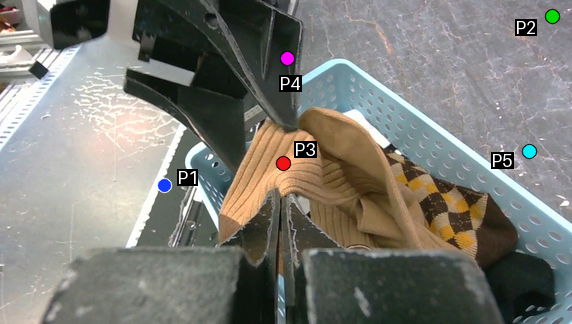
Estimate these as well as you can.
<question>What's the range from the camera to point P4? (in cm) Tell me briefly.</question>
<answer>Looks like 20.1 centimetres.</answer>
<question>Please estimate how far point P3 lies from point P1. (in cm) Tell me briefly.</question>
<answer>Around 27.5 centimetres, point to point.</answer>
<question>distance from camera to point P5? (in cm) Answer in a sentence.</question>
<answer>Point P5 sits about 31.4 centimetres away.</answer>
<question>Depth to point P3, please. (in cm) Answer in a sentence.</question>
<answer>It's about 16.6 centimetres away.</answer>
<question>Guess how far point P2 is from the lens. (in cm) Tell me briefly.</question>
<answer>Looks like 40.1 centimetres.</answer>
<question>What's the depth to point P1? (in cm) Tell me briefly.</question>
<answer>Roughly 38.8 centimetres.</answer>
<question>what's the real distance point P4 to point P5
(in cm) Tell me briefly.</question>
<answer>approx 29.3 centimetres</answer>
